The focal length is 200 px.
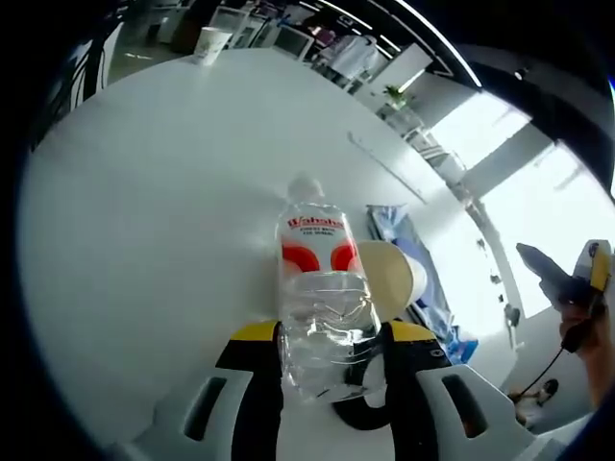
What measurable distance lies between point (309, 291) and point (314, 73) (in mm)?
954

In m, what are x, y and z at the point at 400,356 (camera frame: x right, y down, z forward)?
(0.031, 0.050, 0.071)

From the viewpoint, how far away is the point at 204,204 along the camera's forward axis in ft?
0.472

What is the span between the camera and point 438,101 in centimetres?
354.2

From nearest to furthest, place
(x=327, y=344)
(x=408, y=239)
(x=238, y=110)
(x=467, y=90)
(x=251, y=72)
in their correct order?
(x=327, y=344), (x=238, y=110), (x=408, y=239), (x=251, y=72), (x=467, y=90)

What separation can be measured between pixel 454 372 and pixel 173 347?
0.477 ft

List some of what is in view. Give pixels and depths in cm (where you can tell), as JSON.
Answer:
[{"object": "white bench", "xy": [154, 192]}, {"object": "clear bottle", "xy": [322, 298]}, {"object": "paper cup", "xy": [392, 277], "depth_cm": 14.2}, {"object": "black cable", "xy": [359, 408]}]

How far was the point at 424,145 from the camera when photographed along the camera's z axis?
111.21 inches

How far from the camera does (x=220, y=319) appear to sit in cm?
11.3

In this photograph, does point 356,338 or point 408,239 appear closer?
point 356,338

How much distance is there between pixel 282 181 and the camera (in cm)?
21.5

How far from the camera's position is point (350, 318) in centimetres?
9.9

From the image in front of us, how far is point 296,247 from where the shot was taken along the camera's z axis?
11.7cm

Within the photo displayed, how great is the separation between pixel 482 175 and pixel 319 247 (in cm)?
323.7

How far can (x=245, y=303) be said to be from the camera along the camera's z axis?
130 millimetres

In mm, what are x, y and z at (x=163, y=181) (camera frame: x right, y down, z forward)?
(-138, -46, 126)

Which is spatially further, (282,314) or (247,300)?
(247,300)

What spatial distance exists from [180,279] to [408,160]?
78.4 cm
